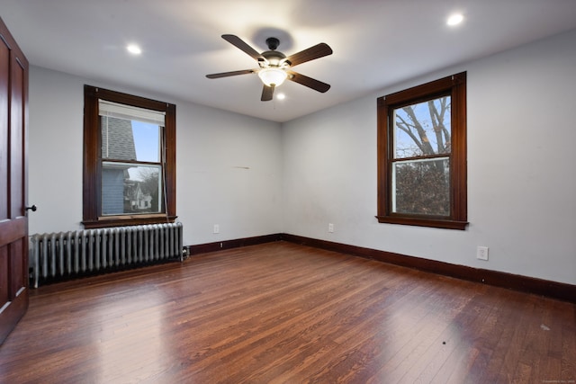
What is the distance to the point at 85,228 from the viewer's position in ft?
10.7

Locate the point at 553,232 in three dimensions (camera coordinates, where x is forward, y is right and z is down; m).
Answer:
(2.42, 2.53, 0.39)

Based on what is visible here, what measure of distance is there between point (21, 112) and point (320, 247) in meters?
4.08

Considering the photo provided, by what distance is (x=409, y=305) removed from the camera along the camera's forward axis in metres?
2.28

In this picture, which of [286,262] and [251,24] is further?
[286,262]

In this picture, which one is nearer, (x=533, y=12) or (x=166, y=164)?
(x=533, y=12)

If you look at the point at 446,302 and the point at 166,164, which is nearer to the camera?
the point at 446,302

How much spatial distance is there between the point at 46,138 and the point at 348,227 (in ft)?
13.8

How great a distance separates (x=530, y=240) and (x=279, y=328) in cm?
263

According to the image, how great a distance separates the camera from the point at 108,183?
3.51 metres

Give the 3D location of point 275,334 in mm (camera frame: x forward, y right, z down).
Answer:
(1807, -87, 1019)

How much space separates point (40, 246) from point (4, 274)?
124 cm

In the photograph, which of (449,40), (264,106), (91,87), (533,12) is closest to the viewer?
(533,12)

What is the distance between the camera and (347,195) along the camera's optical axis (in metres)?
4.18

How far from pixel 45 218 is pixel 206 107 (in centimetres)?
266

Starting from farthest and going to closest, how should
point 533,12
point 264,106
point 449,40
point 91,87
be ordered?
point 264,106 → point 91,87 → point 449,40 → point 533,12

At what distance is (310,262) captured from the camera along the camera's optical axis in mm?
3691

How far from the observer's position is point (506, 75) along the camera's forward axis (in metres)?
2.68

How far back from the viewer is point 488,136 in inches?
110

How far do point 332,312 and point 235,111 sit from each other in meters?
3.73

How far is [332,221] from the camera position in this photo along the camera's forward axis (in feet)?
14.5

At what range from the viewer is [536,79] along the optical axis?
8.25 ft

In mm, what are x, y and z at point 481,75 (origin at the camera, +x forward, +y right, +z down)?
(2840, 2161, -1300)
